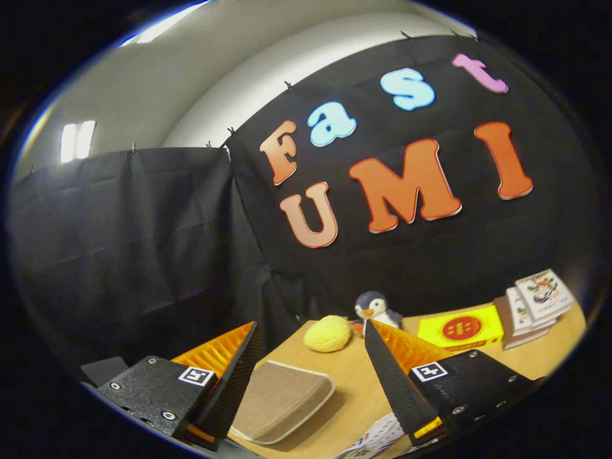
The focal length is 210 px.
What's the camera's distance to the spot at (x=472, y=161) (mm)? Just the number.

528

Next, the distance between the small penguin plush near (x=375, y=310) and the flat yellow box near (x=460, y=328). Give it in mm. Just the number.

296

Say the depth of the wooden table near (x=351, y=389). Give it in mm. Just the number.

398

The spot at (x=204, y=210) is it farther from camera than the small penguin plush near (x=375, y=310)?

Yes.

I need to know: is the spot at (x=327, y=329) over 800 mm from the camera?

No.

